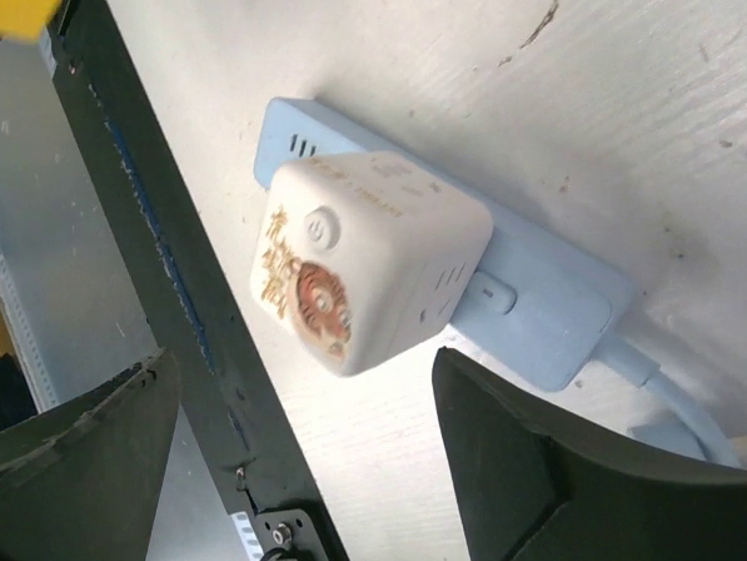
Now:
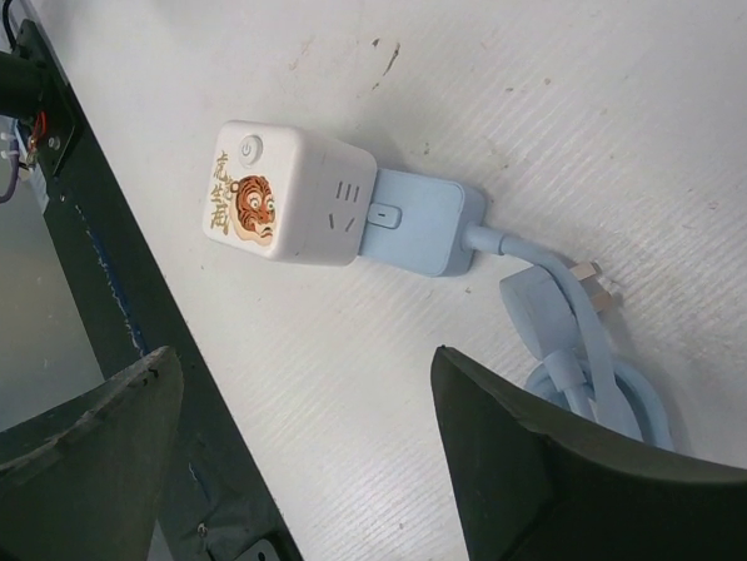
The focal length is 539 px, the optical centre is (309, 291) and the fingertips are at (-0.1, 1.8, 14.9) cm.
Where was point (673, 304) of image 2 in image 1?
out of view
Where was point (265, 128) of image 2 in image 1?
[346, 202]
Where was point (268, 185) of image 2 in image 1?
[343, 291]
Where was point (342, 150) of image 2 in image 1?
[449, 235]
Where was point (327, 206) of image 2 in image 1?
[421, 304]
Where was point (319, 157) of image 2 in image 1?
[419, 266]
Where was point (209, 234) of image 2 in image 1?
[260, 304]
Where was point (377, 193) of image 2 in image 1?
[486, 258]
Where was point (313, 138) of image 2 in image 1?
[415, 238]
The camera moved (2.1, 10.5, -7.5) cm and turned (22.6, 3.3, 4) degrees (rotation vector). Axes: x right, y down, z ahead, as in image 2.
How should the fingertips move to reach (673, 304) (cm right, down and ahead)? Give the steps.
In image 1: out of view, so can't triangulate
Depth by eye ≈ 20.1 cm
Right of the camera ≈ 13.8 cm
Down from the camera ≈ 0.5 cm
Offset = (right, down, depth) - fingertips = (13.8, 0.5, 20.1) - (-0.1, 1.8, 14.9) = (13.9, -1.3, 5.2) cm
Would closing now pinch that exact spot? no
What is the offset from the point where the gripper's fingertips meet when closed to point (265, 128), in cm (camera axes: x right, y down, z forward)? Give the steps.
In image 1: (346, 202)
Lens distortion: small
With the camera's turn undone = (346, 202) rotated by (-22.6, -3.3, -4) degrees = (316, 416)
Parallax in y = 416 - 128 = 288 px
Pixels from centre = 416 - 291 = 125 px
Depth = (focal length × move down - pixels from centre × move ahead) / parallax = (539 × 10.5 - 125 × (-7.5)) / 288 = (5659.5 - (-937.5)) / 288 = 6597 / 288 = 22.9 cm
Right of the camera = (x - centre x) × depth / focal length = (265 - 309) × 22.9 / 539 = -1.9 cm
Down from the camera = (y - centre y) × depth / focal length = (128 - 291) × 22.9 / 539 = -6.9 cm
Offset = (right, down, depth) - fingertips = (-1.9, -6.9, 22.9) - (-0.1, 1.8, 14.9) = (-1.8, -8.7, 8.0) cm
Would closing now pinch that exact spot? no
